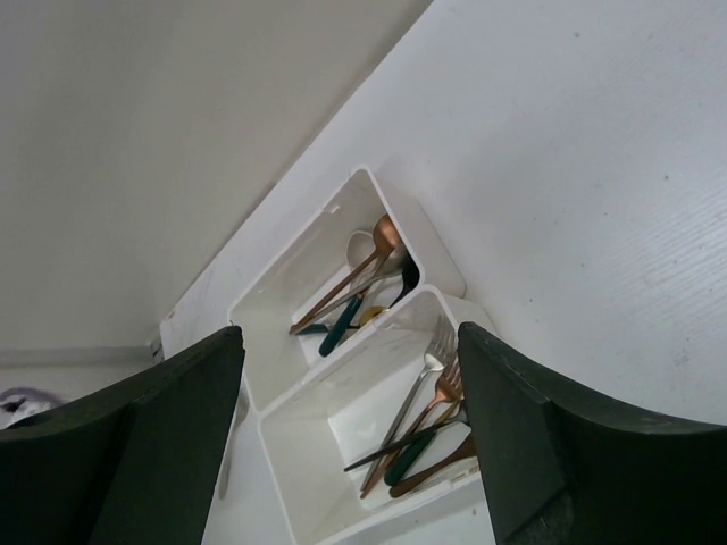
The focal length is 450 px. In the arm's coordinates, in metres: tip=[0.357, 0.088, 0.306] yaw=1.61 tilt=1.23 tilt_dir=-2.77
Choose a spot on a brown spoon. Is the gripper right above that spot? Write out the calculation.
Brown spoon: pixel (466, 451)
Where the gripper would land: (607, 355)
Gap right in the image ≈ -0.125 m
Gap up in the image ≈ -0.080 m
Image right, in the arm's axes = (cos(yaw), sin(yaw)) = (cos(1.61), sin(1.61)) = (-0.039, 0.999)
Image up, in the arm's axes = (-sin(yaw), cos(yaw)) = (-0.999, -0.039)
Move = gap right × image right + gap up × image up = -0.125 × (-0.039, 0.999) + (-0.080) × (-0.999, -0.039) = (0.085, -0.122) m
New position = tip + move = (0.357, 0.088) + (0.085, -0.122) = (0.442, -0.034) m
Length of the move = √(0.085² + (-0.122)²) = 0.149 m
Lined up (within 0.02 m)? 0.149 ≥ 0.02, so no
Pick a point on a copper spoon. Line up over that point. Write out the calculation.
Copper spoon: pixel (387, 239)
Where the gripper would land: (607, 355)
Gap right in the image ≈ -0.179 m
Gap up in the image ≈ 0.124 m
Image right, in the arm's axes = (cos(yaw), sin(yaw)) = (cos(1.61), sin(1.61)) = (-0.039, 0.999)
Image up, in the arm's axes = (-sin(yaw), cos(yaw)) = (-0.999, -0.039)
Move = gap right × image right + gap up × image up = -0.179 × (-0.039, 0.999) + 0.124 × (-0.999, -0.039) = (-0.117, -0.184) m
New position = tip + move = (0.357, 0.088) + (-0.117, -0.184) = (0.240, -0.096) m
Length of the move = √((-0.117)² + (-0.184)²) = 0.218 m
Already lined up (within 0.02 m)? 0.218 ≥ 0.02, so no
